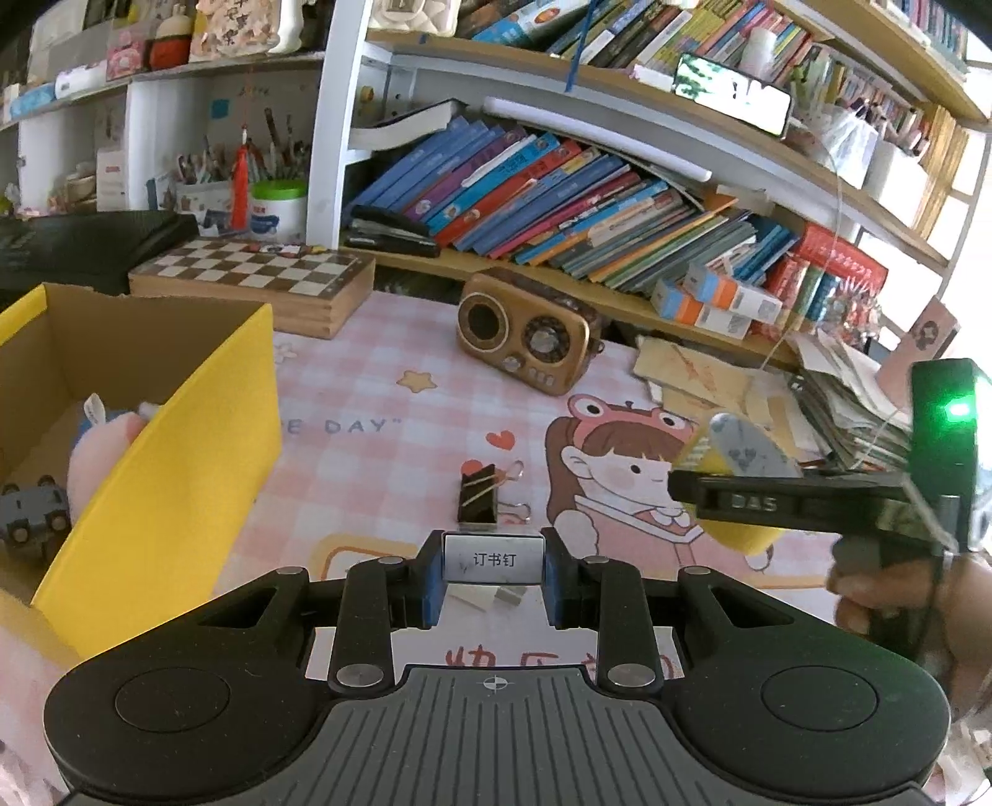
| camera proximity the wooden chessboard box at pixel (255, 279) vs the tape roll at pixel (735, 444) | tape roll |
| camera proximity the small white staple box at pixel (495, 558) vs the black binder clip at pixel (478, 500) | small white staple box |
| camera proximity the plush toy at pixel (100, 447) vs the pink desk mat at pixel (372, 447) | plush toy |
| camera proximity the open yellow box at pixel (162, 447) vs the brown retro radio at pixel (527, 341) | open yellow box |
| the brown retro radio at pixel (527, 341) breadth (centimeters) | 9.0 |
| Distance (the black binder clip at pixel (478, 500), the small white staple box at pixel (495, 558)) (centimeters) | 19.6 |
